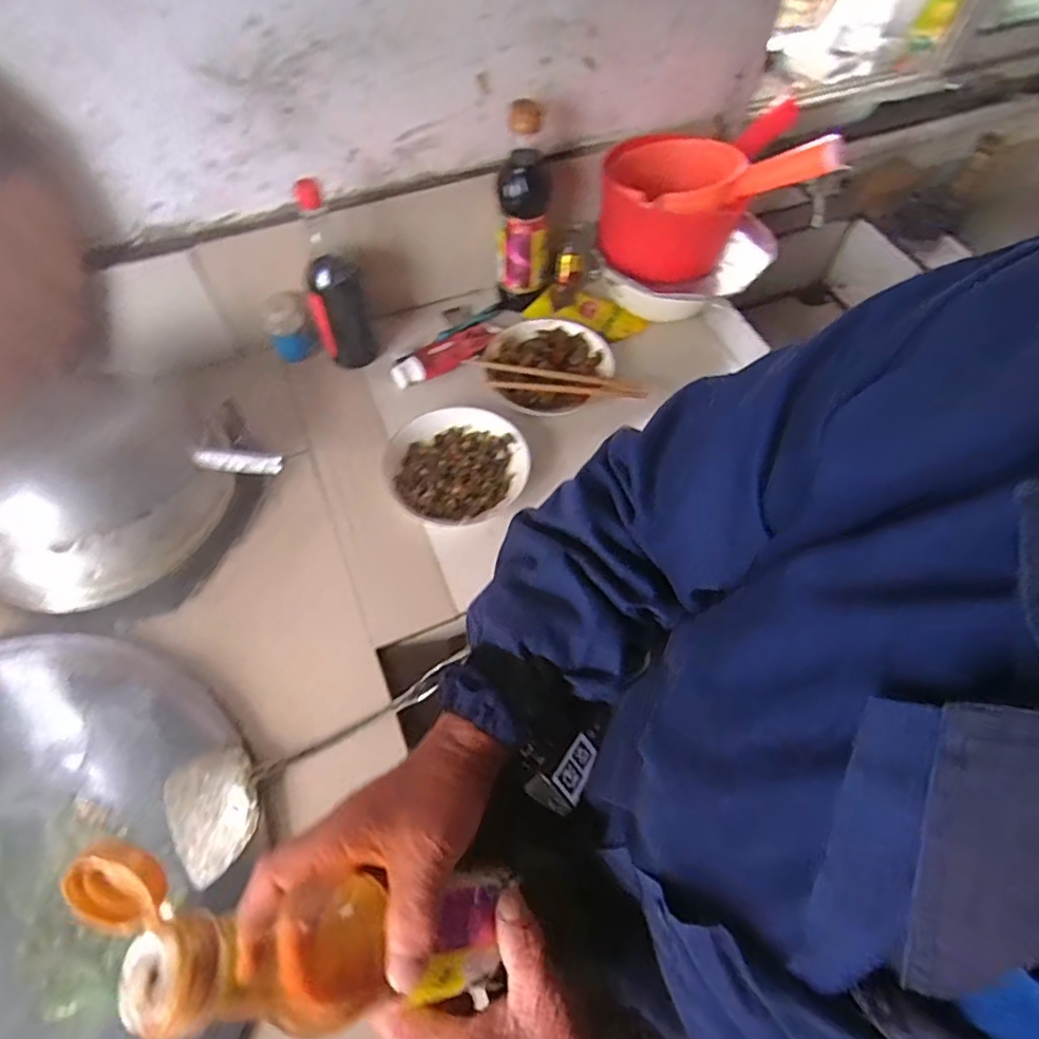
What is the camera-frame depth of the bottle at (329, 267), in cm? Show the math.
Opposite edges: (303, 177), (354, 369)
True span across the view ≈ 25.8 cm
Apparent span = sqrt((354 - 303)^2 + (369 - 177)^2) = 199 px
Focal length ≈ 600 px
Distance = focal length * true span / apparent span = 600 * 25.8 / 199 = 77.8 cm
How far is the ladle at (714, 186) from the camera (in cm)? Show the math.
Opposite edges: (597, 228), (842, 165)
True span across the view ≈ 33.6 cm
Apparent span = sqrt((842 - 597)^2 + (228 - 165)^2) = 253 px
Distance = focal length * true span / apparent span = 600 * 33.6 / 253 = 79.7 cm
